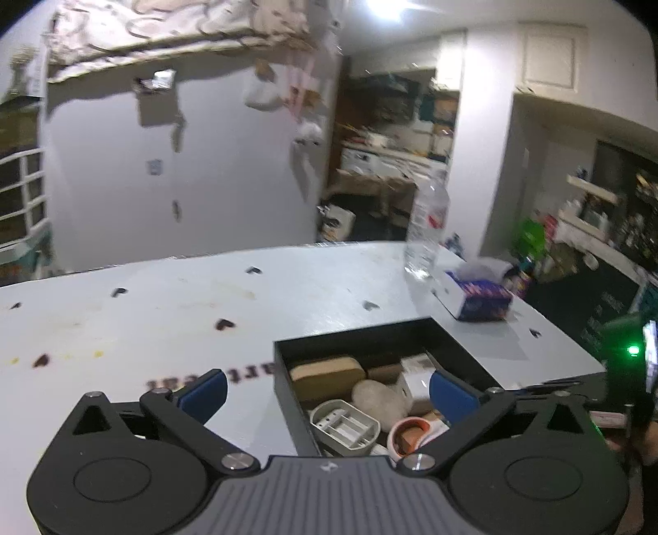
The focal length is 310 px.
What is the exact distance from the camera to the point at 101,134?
0.734 metres

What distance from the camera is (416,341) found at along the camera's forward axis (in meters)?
0.374

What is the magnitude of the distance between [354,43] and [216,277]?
2.957 metres

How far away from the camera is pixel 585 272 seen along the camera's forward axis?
114.2cm

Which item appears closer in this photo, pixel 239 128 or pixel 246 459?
pixel 246 459

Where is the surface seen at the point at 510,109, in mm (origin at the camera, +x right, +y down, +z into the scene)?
(1022, -1073, 1255)

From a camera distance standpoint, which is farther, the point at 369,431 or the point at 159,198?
the point at 159,198

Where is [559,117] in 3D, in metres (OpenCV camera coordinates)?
(1.361, -1.076, 1.172)

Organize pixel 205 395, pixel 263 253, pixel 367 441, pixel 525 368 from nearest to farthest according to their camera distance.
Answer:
pixel 205 395
pixel 367 441
pixel 525 368
pixel 263 253

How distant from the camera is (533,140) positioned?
55.56 inches

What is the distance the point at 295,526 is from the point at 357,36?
3084 mm

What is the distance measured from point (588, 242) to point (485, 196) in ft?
2.268

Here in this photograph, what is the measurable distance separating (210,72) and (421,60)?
6.244 feet

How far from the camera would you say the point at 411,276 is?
611 millimetres

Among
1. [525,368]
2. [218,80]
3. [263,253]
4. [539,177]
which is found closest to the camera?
[525,368]

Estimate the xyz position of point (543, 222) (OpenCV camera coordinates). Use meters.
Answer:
(1.397, -0.510, 1.599)

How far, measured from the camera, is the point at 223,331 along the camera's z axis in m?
0.402

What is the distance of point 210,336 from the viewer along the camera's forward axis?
1.279 feet

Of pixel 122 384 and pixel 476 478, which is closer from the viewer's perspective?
pixel 476 478

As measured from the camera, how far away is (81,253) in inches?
35.30

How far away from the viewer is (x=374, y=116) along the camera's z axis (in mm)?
3051

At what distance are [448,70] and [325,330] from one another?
85.24 inches

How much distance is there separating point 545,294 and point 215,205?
169.3 centimetres
